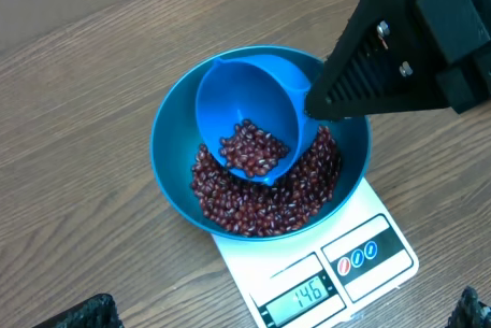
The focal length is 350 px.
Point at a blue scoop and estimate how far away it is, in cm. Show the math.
Position in the image: (254, 87)
Edge pixels: (206, 73), (304, 151)
Span in pixels = √((304 − 206)² + (151 − 73)²) = 125 px
True span ≈ 8.4 cm
Depth = focal length × true span / span in pixels = 350 × 8.4 / 125 = 23.5 cm
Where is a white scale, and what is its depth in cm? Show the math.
Position in the image: (312, 275)
Edge pixels: (243, 298), (394, 223)
Span in pixels = √((394 − 243)² + (298 − 223)²) = 169 px
True span ≈ 15.2 cm
Depth = focal length × true span / span in pixels = 350 × 15.2 / 169 = 31.5 cm
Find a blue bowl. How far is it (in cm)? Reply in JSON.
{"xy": [175, 137], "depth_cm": 29.2}
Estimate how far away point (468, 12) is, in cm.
11.8
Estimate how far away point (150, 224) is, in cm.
34.7
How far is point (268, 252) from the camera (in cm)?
31.3
